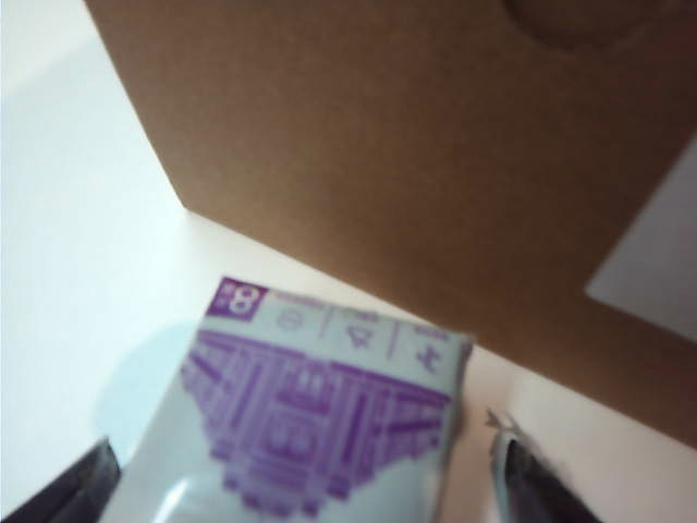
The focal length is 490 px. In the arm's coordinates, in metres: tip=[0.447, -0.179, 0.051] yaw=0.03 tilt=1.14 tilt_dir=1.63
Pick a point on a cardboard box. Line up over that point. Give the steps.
Cardboard box: pixel (455, 157)
Where the gripper would land: (309, 461)
Gap right in the picture ≈ 0.026 m
Gap up in the picture ≈ 0.036 m
Picture right, in the arm's axes = (cos(yaw), sin(yaw)) = (cos(0.03), sin(0.03)) = (1.000, 0.030)
Picture up, in the arm's axes = (-sin(yaw), cos(yaw)) = (-0.030, 1.000)
Move = gap right × picture right + gap up × picture up = 0.026 × (1.000, 0.030) + 0.036 × (-0.030, 1.000) = (0.025, 0.037) m
Goal = tip + move = (0.447, -0.179) + (0.025, 0.037) = (0.472, -0.142) m
Length of the move = √(0.025² + 0.037²) = 0.045 m
Lined up before the move (within 0.02 m)? 0.045 ≥ 0.02, so no
